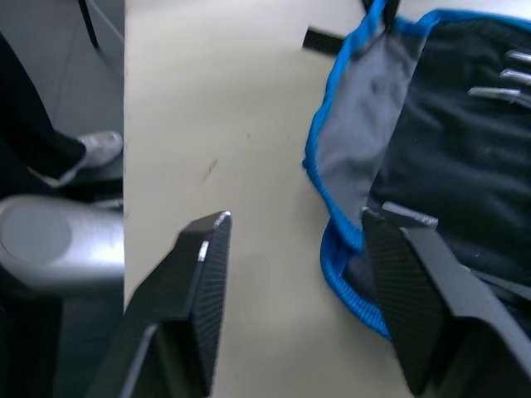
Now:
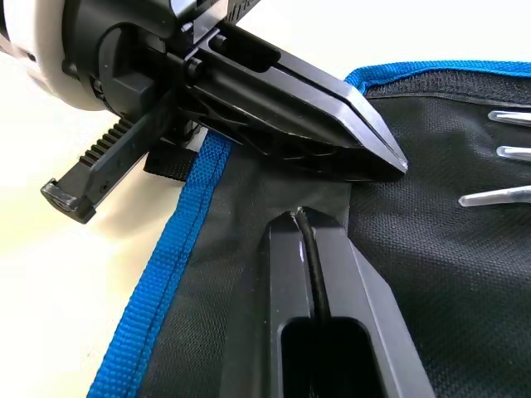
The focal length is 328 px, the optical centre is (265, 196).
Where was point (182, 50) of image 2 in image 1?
out of view
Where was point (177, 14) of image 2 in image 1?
out of view
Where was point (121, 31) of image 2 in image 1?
out of view
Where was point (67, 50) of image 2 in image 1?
out of view
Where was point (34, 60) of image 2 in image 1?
out of view
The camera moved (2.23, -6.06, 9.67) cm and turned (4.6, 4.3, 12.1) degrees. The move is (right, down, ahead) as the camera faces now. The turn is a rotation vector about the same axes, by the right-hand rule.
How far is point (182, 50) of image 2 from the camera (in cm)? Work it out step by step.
In image 1: out of view, so can't triangulate
Depth by eye: about 8.9 cm
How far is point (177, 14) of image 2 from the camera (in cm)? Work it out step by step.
In image 1: out of view, so can't triangulate
Depth by eye: about 8.1 cm
